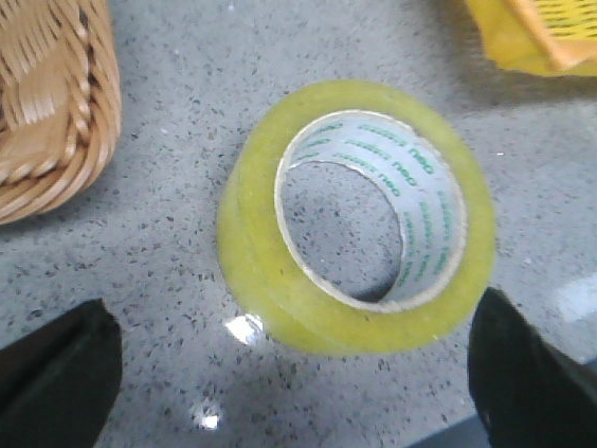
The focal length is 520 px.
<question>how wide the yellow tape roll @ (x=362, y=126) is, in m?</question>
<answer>0.115 meters.</answer>
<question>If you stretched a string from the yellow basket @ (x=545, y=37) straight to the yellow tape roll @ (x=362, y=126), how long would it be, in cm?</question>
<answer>9.2 centimeters.</answer>
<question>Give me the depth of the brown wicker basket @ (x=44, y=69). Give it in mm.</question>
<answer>179 millimeters.</answer>
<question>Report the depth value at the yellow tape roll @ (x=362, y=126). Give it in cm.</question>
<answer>22.5 centimeters.</answer>
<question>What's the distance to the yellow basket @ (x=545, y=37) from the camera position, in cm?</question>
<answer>23.3 centimeters.</answer>
